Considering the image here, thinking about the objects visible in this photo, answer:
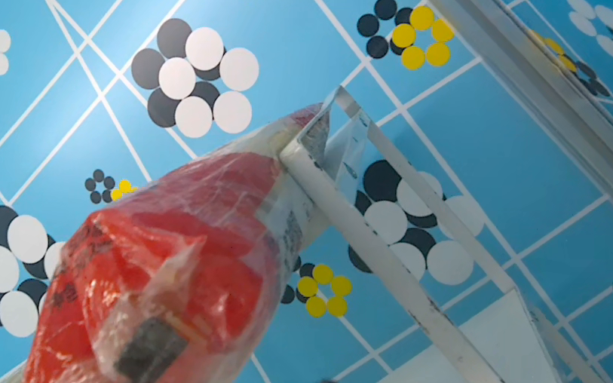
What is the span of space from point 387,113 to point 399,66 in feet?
0.14

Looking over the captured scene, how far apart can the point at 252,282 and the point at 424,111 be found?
0.40 meters

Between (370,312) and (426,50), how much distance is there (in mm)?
250

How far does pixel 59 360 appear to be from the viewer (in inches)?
4.63

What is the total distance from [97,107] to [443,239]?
0.38m

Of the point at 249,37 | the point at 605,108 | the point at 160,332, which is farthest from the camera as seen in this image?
the point at 249,37

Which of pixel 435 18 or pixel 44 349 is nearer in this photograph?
pixel 44 349

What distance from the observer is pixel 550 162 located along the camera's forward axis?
0.49 metres

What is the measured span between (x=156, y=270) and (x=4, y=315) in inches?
23.77

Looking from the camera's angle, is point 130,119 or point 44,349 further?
point 130,119

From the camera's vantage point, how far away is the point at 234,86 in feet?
1.67

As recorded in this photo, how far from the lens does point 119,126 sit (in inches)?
20.97

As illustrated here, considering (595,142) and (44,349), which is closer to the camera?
(44,349)

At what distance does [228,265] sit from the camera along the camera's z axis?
0.12 m

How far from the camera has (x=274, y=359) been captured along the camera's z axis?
1.883ft

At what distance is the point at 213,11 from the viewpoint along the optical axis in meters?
0.49

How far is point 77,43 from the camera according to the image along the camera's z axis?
51.7 cm

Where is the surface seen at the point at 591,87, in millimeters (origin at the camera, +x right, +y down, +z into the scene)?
(221, -82, 438)

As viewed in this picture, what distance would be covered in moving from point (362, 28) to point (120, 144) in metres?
0.28

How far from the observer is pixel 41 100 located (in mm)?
535

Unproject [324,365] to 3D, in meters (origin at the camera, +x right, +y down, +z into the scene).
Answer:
(0.014, 0.166, 0.569)

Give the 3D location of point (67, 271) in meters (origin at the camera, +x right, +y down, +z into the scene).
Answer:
(-0.063, 0.020, 0.129)

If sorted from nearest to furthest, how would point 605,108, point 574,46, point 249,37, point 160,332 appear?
1. point 160,332
2. point 574,46
3. point 605,108
4. point 249,37
